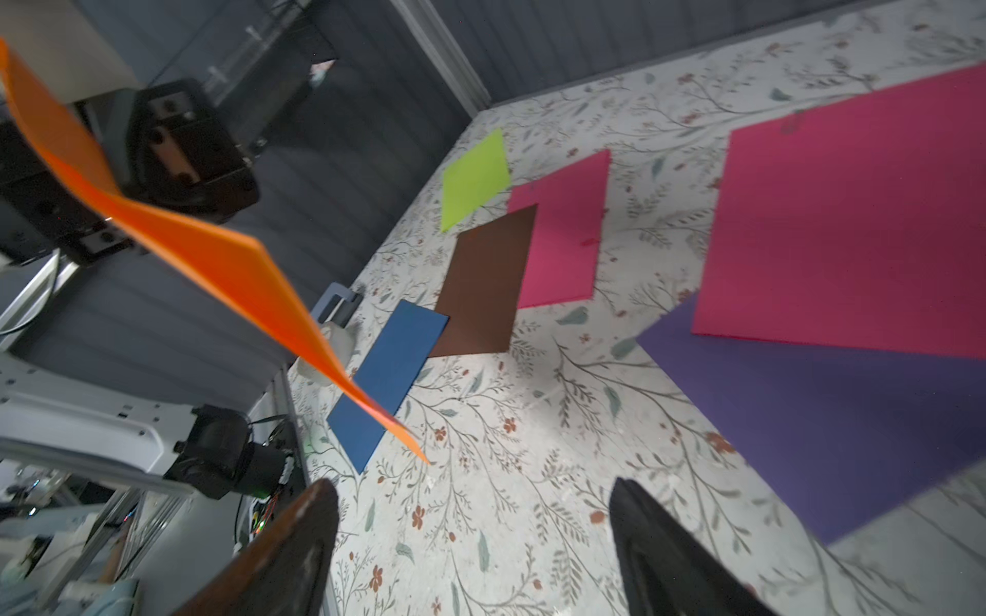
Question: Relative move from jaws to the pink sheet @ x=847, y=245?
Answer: right: 24.0 cm; up: 1.9 cm; forward: 15.6 cm

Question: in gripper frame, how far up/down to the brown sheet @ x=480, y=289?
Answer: down: 10.1 cm

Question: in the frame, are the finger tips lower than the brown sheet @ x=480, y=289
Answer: yes

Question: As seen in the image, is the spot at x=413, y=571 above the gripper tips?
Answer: no

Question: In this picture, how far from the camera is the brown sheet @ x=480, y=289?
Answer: about 45.4 cm

